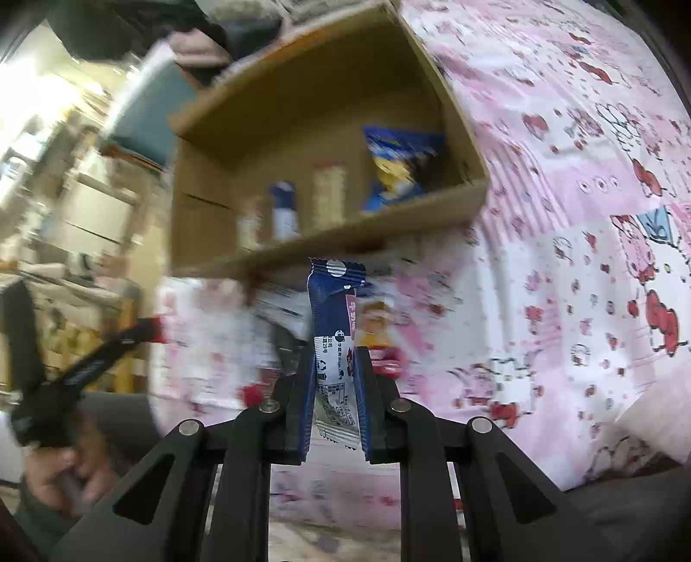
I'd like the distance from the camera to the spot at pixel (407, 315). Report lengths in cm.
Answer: I'd say 21.0 cm.
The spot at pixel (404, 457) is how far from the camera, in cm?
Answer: Roughly 6.1 cm from the viewpoint.
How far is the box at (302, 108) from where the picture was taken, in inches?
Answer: Roughly 10.0 in.
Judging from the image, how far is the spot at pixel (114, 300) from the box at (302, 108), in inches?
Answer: They're about 64.6 in apart.
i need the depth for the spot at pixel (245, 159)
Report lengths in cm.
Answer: The camera is 32.2 cm from the spot at pixel (245, 159).
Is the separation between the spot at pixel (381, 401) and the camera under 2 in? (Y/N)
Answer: N
